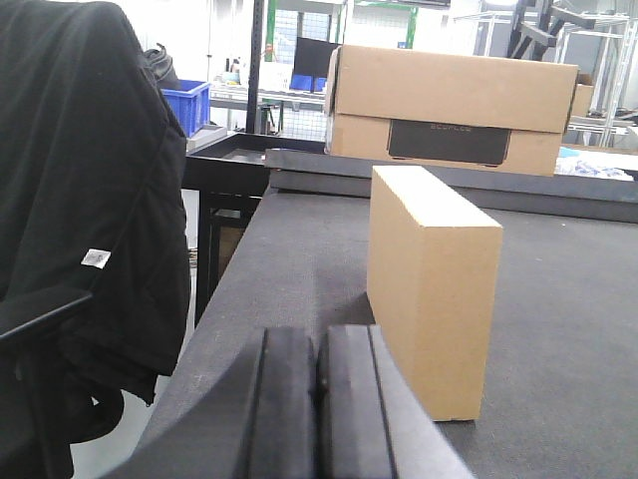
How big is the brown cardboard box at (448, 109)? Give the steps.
Real span ~ 47.4 cm
Edges: (326, 98), (565, 120)
Apparent span = sqrt((565 - 326)**2 + (120 - 98)**2) = 240 px
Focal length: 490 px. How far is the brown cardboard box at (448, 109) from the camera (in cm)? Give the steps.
Distance = focal length * real span / apparent span = 490 * 47.4 / 240 = 96.8 cm
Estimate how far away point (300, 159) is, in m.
0.963
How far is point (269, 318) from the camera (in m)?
0.481
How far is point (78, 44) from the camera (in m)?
0.829
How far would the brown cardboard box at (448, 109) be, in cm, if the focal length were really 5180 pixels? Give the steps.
Distance = focal length * real span / apparent span = 5180 * 47.4 / 240 = 1023.0 cm
